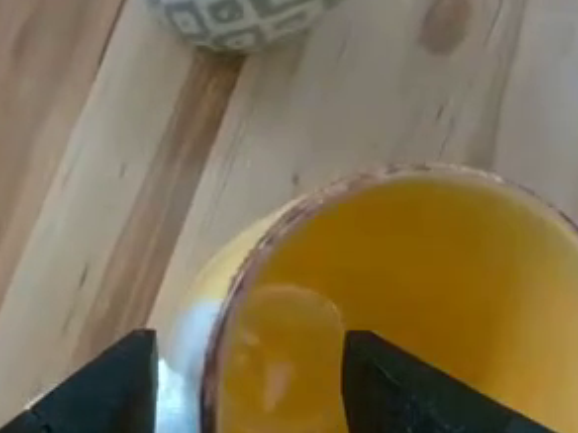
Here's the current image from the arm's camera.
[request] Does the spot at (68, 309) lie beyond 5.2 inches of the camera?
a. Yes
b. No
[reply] a
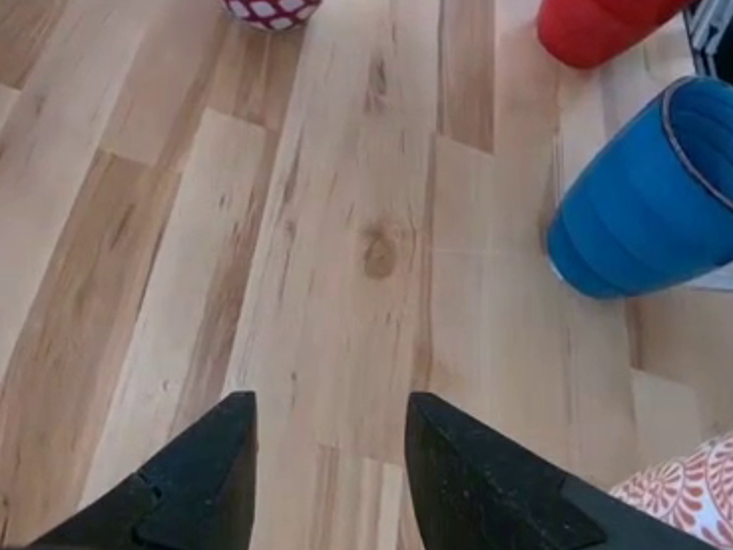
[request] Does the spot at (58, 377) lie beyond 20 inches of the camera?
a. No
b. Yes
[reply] a
